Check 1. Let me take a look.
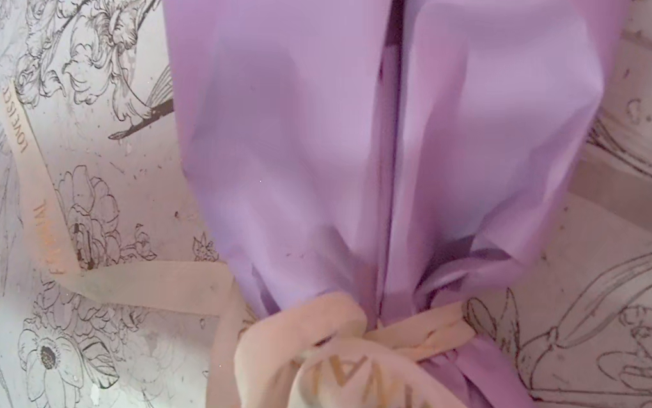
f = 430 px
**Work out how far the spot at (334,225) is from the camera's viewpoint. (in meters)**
0.108 metres.

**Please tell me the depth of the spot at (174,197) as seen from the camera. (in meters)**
0.238 metres.

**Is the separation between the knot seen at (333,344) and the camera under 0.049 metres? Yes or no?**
No.

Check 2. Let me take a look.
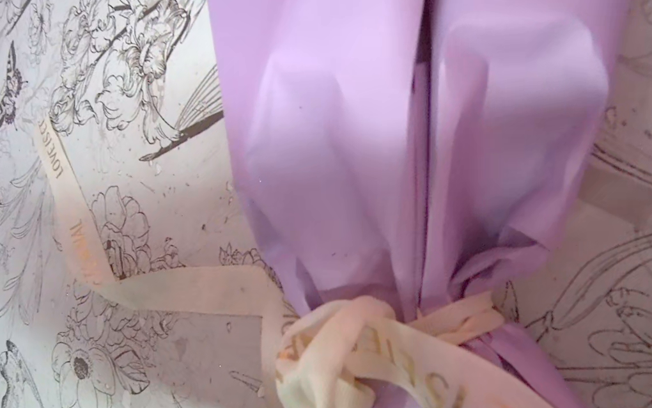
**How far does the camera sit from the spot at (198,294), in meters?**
0.255 metres.

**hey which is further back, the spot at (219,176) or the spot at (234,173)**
The spot at (219,176).

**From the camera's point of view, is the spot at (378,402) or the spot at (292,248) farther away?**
The spot at (292,248).

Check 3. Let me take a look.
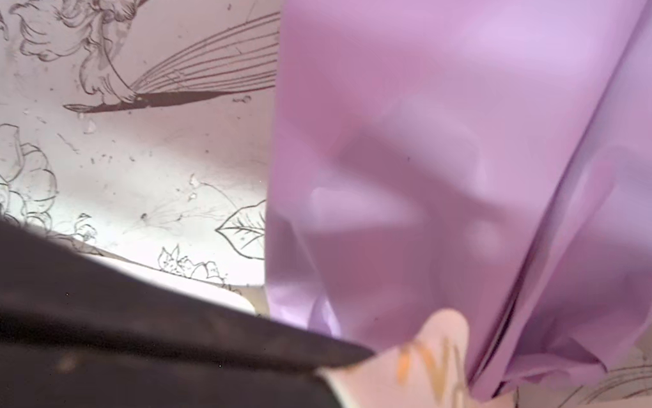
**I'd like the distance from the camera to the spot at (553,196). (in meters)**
0.100 metres.

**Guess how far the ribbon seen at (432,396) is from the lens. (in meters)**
0.062 metres.

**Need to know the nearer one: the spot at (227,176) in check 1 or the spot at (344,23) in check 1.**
The spot at (344,23) in check 1.

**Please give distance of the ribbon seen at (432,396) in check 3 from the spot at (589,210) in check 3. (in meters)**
0.067 metres.

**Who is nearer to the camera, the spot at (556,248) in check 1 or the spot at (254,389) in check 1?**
The spot at (254,389) in check 1.

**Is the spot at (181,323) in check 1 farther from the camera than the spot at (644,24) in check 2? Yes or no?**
Yes.

